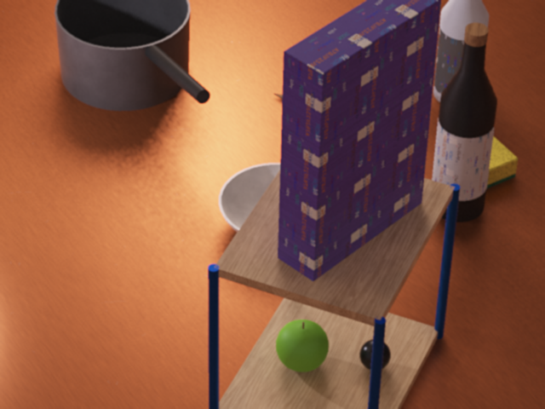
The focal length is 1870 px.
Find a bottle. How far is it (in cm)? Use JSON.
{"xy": [467, 127], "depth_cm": 248.2}
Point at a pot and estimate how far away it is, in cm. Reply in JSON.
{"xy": [125, 67], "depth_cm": 271.0}
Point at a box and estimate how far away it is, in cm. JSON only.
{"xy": [354, 129], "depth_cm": 203.5}
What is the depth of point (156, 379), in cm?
235.7
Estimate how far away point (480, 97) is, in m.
2.464
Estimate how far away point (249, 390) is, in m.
2.328
